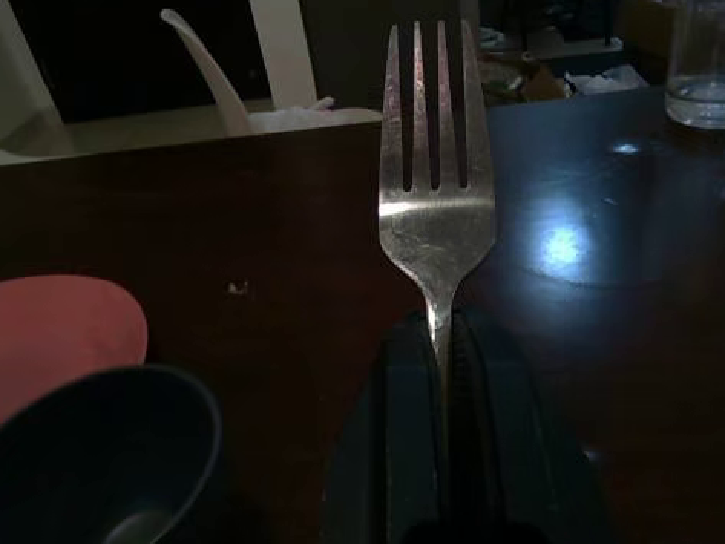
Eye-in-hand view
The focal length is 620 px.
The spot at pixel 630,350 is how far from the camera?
29.5 cm.
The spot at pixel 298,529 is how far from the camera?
24.8 cm.
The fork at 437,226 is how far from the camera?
12.1 cm.
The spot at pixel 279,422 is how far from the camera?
29.6 cm.
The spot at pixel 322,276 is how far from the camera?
39.4 cm.
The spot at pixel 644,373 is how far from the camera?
28.2 cm.
